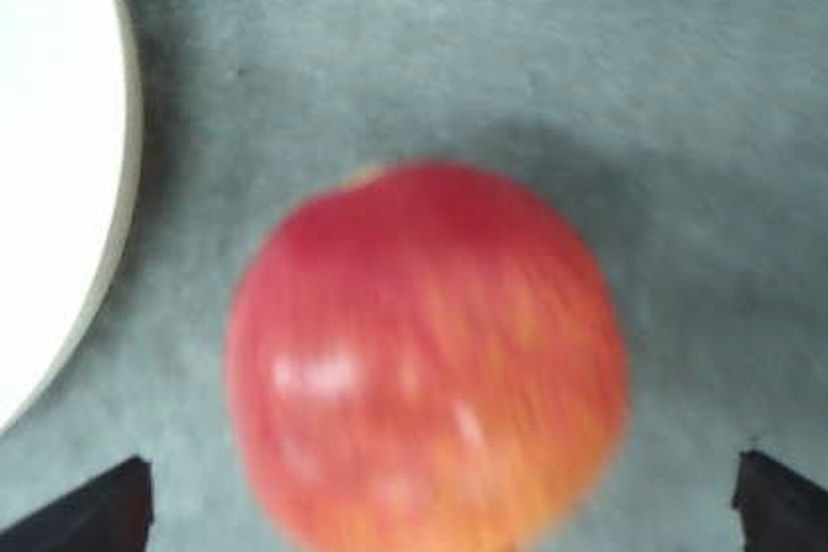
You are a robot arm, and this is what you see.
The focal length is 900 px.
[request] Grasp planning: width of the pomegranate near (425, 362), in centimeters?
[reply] Looks like 7.3 centimeters.
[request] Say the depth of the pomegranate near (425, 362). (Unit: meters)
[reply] 0.144 meters.
